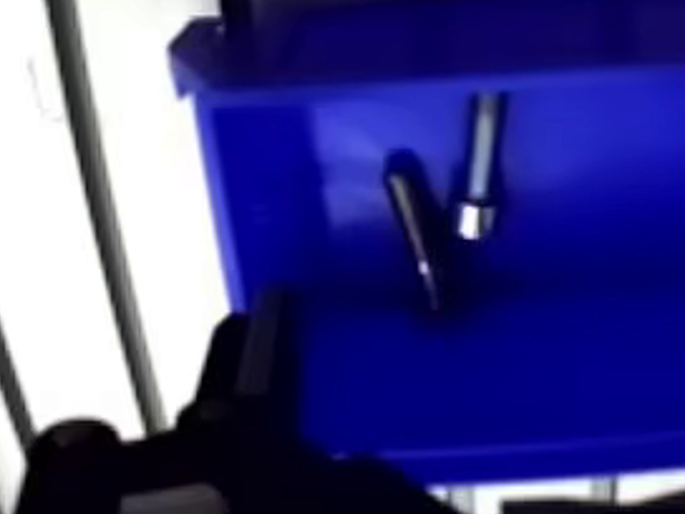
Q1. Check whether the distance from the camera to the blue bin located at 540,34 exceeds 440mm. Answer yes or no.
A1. No

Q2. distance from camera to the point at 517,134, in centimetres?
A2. 26cm

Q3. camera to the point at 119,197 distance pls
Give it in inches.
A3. 11in

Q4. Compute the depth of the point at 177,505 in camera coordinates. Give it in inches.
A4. 5in

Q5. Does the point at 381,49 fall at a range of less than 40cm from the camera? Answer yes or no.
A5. Yes

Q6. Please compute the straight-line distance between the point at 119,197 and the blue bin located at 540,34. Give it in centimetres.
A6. 14cm

